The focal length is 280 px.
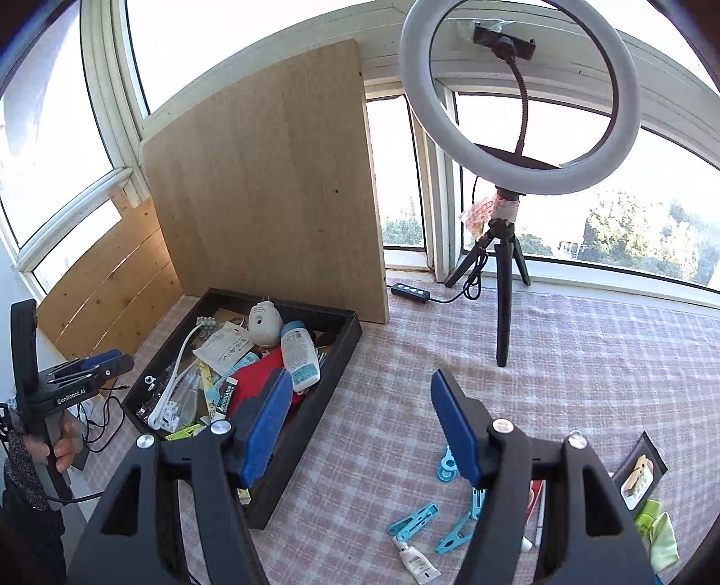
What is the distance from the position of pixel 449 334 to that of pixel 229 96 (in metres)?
0.507

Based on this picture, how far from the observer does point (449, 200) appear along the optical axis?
388 mm

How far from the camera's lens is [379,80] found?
0.272 meters

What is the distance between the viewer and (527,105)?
0.185m

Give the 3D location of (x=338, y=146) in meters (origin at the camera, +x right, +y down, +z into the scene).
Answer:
(-0.028, -0.192, 0.310)

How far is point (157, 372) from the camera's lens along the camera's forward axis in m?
0.415

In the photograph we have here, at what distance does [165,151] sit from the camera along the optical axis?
40.9cm

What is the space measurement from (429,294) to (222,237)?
38.8cm

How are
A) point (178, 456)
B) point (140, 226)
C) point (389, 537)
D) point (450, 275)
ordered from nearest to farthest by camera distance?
point (178, 456) → point (389, 537) → point (450, 275) → point (140, 226)

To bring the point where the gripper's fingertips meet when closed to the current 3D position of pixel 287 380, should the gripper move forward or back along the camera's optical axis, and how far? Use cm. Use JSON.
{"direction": "back", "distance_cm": 1.8}

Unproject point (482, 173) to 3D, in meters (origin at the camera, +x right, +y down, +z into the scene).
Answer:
(0.126, -0.132, 0.246)

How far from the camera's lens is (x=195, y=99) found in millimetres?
345

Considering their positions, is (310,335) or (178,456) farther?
(310,335)

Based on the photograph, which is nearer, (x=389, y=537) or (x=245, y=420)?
(x=245, y=420)

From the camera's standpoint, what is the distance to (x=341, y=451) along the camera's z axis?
300 millimetres

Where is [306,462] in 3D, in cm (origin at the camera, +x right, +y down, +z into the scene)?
(-6.7, 20.0, 29.4)

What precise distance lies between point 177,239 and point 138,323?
0.237 metres

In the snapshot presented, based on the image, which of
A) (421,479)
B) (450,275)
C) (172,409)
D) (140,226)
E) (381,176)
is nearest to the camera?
(421,479)

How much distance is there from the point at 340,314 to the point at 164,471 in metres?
0.350

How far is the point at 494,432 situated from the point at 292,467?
29.3 cm

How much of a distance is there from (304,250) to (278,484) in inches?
12.90

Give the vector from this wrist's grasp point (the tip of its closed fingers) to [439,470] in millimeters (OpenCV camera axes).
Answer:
(86, 151, 126)

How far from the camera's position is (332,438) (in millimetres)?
315

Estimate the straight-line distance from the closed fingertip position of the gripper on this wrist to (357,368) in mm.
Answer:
263

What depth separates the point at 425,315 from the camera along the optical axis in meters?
0.432

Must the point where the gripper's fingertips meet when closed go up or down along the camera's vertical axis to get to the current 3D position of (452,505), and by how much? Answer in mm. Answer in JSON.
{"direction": "down", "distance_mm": 183}
